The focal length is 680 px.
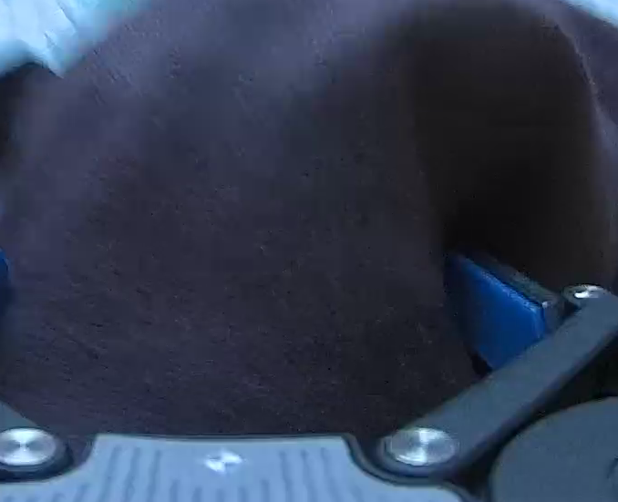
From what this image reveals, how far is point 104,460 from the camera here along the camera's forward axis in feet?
0.210

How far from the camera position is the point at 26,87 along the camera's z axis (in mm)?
291

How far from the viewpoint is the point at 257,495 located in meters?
0.062

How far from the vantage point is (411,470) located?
0.218 feet

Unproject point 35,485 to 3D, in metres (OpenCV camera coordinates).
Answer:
(-0.025, 0.024, 0.059)

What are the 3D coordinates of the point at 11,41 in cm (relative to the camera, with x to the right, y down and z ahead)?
(-15.7, -10.7, 32.5)

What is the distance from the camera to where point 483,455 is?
0.070 m

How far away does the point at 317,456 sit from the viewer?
68mm

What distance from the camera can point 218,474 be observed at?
0.064 m

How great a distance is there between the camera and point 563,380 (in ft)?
0.267

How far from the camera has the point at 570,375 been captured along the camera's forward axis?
82 millimetres

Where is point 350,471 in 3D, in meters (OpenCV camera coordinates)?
(0.005, 0.022, 0.066)
